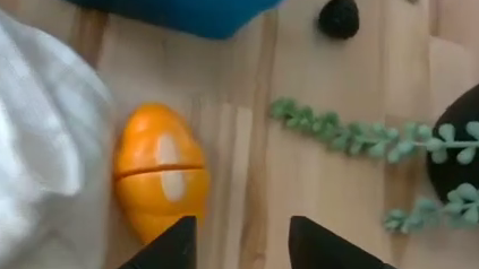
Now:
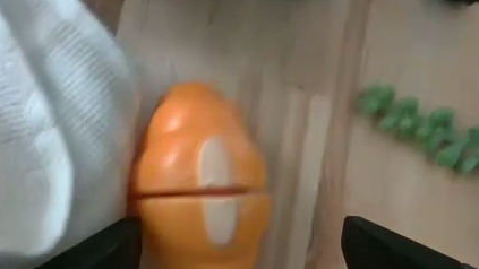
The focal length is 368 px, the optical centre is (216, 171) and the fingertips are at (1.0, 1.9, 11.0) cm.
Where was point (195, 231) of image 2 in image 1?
[157, 193]
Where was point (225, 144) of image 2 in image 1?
[175, 138]
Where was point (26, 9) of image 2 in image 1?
[41, 59]
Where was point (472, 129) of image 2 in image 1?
[351, 124]
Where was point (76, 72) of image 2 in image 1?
[76, 98]
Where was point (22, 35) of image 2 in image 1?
[40, 76]
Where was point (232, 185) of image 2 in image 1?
[180, 163]
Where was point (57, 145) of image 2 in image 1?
[68, 141]
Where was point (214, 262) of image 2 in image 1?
[172, 215]
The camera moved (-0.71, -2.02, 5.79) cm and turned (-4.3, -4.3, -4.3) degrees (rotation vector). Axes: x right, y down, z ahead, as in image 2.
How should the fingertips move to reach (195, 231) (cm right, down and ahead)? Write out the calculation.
Match in image 1: (157, 193)
Lens distortion: small
With the camera's turn undone = (157, 193) rotated by (4.3, 4.3, 4.3) degrees = (185, 162)
Shift in y = 162 - 231 = -69 px
Pixels from centre = 162 - 171 = -9 px
Depth = (focal length × move down - pixels from centre × move ahead) / shift = (368 × (-2.02) - (-9) × 5.79) / (-69) = (-743.36 - (-52.11)) / (-69) = -691.25 / (-69) = 10.0 cm
Right of the camera = (x - centre x) × depth / focal length = (195 - 216) × 10.0 / 368 = -0.6 cm
Down from the camera = (y - centre y) × depth / focal length = (231 - 171) × 10.0 / 368 = 1.6 cm
Offset = (right, down, depth) - fingertips = (-0.6, 1.6, 10.0) - (1.0, 1.9, 11.0) = (-1.6, -0.3, -1.0) cm
Between the fingers? yes
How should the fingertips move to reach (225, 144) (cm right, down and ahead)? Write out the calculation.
Match in image 1: (175, 138)
Lens distortion: small
With the camera's turn undone = (175, 138) rotated by (4.3, 4.3, 4.3) degrees = (206, 108)
Shift in y = 108 - 144 = -36 px
Pixels from centre = 108 - 171 = -63 px
Depth = (focal length × move down - pixels from centre × move ahead) / shift = (368 × (-2.02) - (-63) × 5.79) / (-36) = (-743.36 - (-364.77)) / (-36) = -378.59 / (-36) = 10.5 cm
Right of the camera = (x - centre x) × depth / focal length = (225 - 216) × 10.5 / 368 = 0.3 cm
Down from the camera = (y - centre y) × depth / focal length = (144 - 171) × 10.5 / 368 = -0.8 cm
Offset = (right, down, depth) - fingertips = (0.3, -0.8, 10.5) - (1.0, 1.9, 11.0) = (-0.7, -2.7, -0.5) cm
Between the fingers? no
